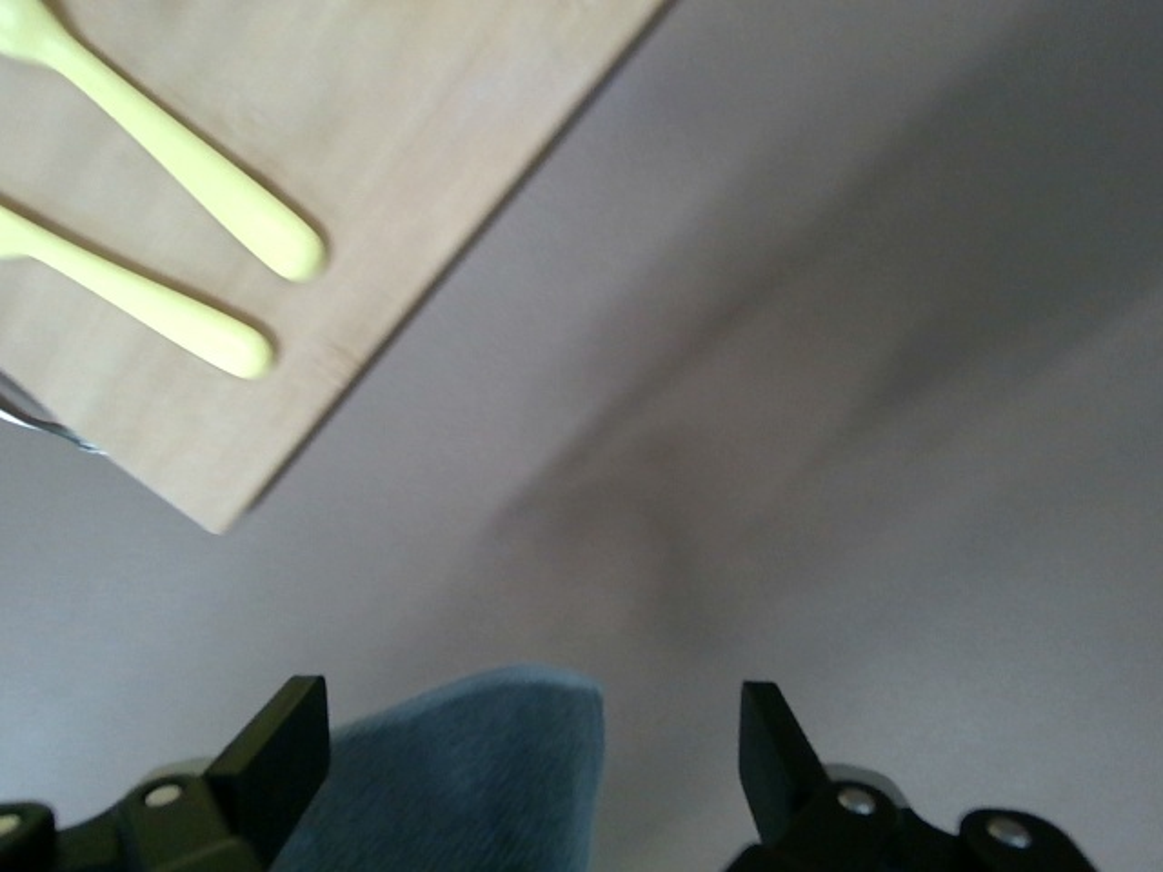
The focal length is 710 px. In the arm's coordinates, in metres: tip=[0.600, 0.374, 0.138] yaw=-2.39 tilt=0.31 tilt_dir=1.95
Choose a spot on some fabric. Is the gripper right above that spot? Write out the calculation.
Fabric: pixel (475, 776)
Going straight down, the gripper lands at: (595, 449)
Error right in the image: about -0.016 m
Error up in the image: about -0.023 m
Image right, in the arm's axes = (cos(yaw), sin(yaw)) = (cos(-2.39), sin(-2.39)) = (-0.731, -0.683)
Image up, in the arm's axes = (-sin(yaw), cos(yaw)) = (0.683, -0.731)
Move = error right * image right + error up * image up = -0.016 * (-0.731, -0.683) + (-0.023) * (0.683, -0.731) = (-0.004, 0.028) m
Target = tip + move = (0.600, 0.374) + (-0.004, 0.028) = (0.596, 0.402) m
Distance to move = sqrt((-0.004)^2 + 0.028^2) = 0.028 m
Lined up (within 0.02 m)? 0.028 >= 0.02, so no
